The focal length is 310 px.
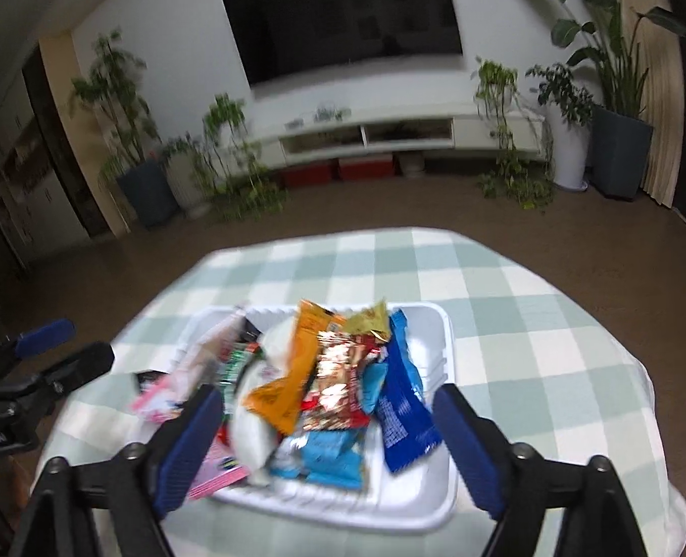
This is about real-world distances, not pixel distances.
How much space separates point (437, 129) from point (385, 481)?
185.4 centimetres

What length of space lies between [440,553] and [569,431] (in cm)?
13.8

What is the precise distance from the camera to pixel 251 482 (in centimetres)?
18.0

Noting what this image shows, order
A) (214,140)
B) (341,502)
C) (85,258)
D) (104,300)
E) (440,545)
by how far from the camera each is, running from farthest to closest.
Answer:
(85,258)
(214,140)
(104,300)
(341,502)
(440,545)

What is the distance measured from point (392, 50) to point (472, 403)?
1920mm

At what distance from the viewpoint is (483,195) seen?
1483 mm

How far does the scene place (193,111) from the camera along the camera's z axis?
182.1 cm

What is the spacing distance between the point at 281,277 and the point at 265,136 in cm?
160.4

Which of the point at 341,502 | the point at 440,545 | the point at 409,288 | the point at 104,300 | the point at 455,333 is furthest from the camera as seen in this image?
the point at 104,300

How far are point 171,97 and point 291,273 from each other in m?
2.246

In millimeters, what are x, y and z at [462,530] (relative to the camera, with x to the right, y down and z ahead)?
(84, 165, 144)

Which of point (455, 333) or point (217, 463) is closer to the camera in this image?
point (217, 463)

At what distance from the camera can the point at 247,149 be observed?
1.715 m

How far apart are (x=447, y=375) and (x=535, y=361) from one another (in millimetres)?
99

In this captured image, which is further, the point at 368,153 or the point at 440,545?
the point at 368,153

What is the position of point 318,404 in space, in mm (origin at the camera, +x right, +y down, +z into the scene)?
(-17, 89, 205)

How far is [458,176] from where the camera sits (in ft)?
5.605

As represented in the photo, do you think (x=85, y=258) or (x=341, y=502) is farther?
(x=85, y=258)

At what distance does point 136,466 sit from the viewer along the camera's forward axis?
0.182 ft

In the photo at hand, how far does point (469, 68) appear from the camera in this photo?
142.9 cm

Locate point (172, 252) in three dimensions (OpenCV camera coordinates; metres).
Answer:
(-1.049, -0.179, 1.708)

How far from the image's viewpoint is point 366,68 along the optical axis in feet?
5.177

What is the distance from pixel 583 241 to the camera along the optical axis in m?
1.073
